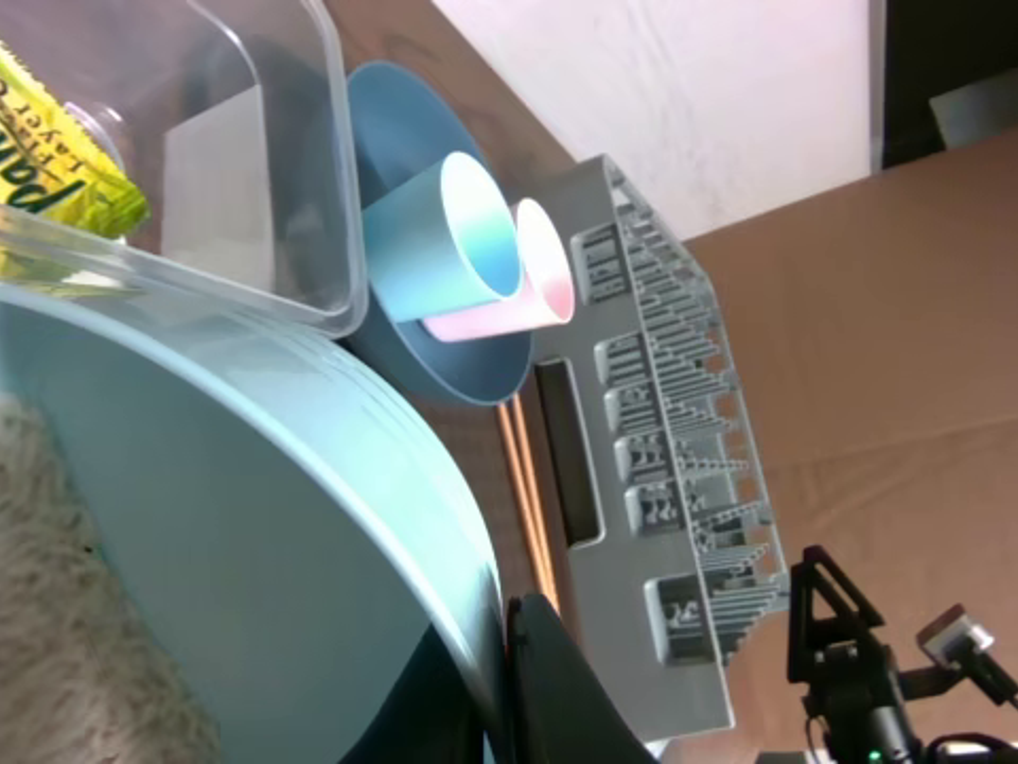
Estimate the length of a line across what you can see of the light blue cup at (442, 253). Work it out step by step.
True span ≈ 6.9 cm
Edges: (424, 170), (455, 311)
Apparent span = √((455 − 424)² + (311 − 170)²) = 144 px
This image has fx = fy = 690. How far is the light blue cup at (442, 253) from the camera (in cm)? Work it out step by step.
Distance = focal length × true span / apparent span = 690 × 6.9 / 144 = 33.1 cm
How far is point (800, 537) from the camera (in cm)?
104.1
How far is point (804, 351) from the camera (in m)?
1.074
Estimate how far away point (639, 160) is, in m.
0.923
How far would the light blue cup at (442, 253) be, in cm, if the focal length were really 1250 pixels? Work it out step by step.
Distance = focal length × true span / apparent span = 1250 × 6.9 / 144 = 59.9 cm
